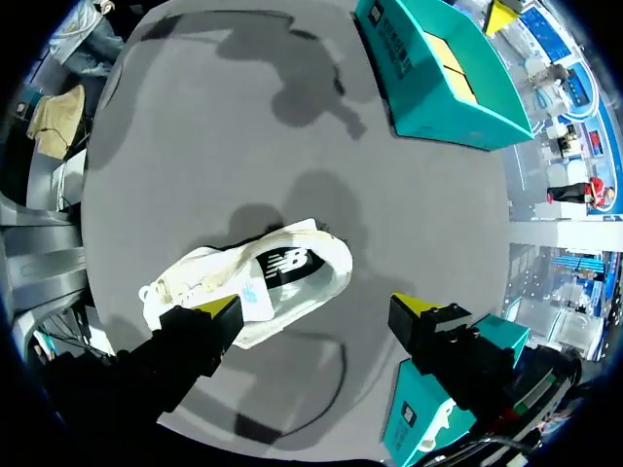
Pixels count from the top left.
1. How much farther away does the point at (x=376, y=348) sit than the point at (x=164, y=176)?
roughly 2.1 in
2. Say the depth of the point at (x=314, y=237).
roughly 7.5 in
3. Need depth of the point at (x=298, y=152) from the camera.
roughly 10.8 in
4. I'm checking: the point at (x=242, y=195) further than 6 in from the camera?
yes
5. Depth of the point at (x=492, y=244) from the viewer?
roughly 13.5 in
6. What's the depth to the point at (x=330, y=61)?
roughly 11.1 in
